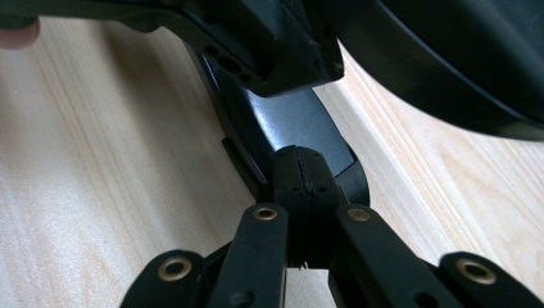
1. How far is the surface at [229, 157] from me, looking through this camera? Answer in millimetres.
approximately 127 millimetres
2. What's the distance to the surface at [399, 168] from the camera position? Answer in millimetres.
approximately 150 millimetres
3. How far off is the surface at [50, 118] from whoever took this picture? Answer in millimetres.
approximately 112 millimetres
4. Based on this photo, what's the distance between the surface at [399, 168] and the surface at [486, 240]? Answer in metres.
approximately 0.061 metres
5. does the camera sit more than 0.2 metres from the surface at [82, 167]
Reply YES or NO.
NO
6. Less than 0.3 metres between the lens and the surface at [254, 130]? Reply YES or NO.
YES
